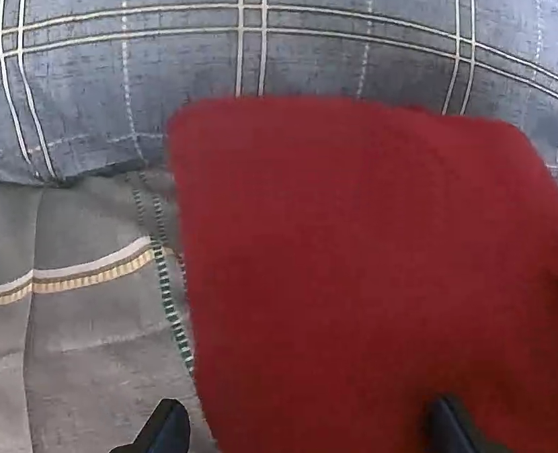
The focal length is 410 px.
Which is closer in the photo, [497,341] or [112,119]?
[497,341]

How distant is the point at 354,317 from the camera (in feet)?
0.43

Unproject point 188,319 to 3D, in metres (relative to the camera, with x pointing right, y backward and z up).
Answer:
(-0.037, -0.169, -0.037)

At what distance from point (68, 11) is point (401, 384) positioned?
0.926ft

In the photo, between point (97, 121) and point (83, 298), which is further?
point (97, 121)

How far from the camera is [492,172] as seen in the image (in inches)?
7.59

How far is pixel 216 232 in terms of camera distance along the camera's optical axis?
155mm

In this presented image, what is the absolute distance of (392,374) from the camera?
0.12 metres

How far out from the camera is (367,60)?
0.28 meters

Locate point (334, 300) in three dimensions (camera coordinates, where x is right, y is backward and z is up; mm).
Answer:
(18, -134, -23)

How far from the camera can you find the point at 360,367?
11.9 cm

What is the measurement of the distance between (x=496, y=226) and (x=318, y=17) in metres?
0.18

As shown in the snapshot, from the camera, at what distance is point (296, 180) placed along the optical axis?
0.17 m

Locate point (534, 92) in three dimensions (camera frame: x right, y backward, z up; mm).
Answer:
(205, -293, 119)

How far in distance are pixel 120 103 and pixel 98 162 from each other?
0.05m

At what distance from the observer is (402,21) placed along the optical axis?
0.874 feet

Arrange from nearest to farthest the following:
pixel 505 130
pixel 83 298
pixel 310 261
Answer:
pixel 310 261 < pixel 83 298 < pixel 505 130

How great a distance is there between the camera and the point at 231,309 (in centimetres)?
13.1

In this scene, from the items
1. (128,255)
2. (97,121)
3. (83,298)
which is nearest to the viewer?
(83,298)

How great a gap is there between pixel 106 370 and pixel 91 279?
0.05 m

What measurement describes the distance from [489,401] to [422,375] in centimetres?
2.6

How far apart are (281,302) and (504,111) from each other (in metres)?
0.27

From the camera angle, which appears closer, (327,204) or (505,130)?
(327,204)
